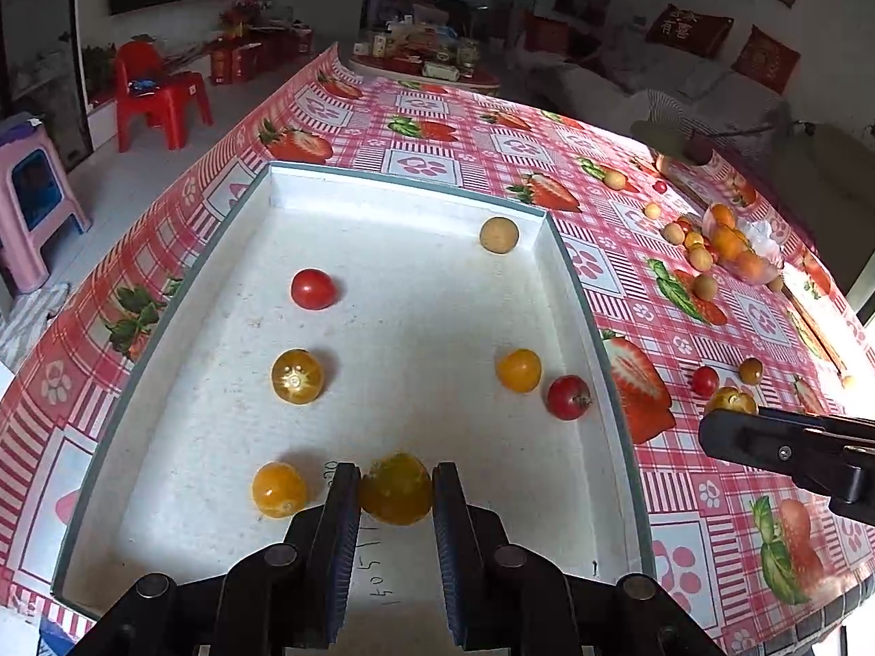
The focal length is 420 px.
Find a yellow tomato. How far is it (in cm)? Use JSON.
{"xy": [297, 376], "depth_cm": 17.4}
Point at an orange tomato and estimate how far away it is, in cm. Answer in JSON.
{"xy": [520, 370], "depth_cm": 20.0}
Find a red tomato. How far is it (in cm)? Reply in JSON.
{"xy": [314, 289], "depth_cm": 21.3}
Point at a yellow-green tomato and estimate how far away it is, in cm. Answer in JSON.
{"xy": [396, 489], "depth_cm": 11.4}
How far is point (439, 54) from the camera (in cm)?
152.0
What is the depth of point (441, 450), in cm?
18.2
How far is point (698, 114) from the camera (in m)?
1.19
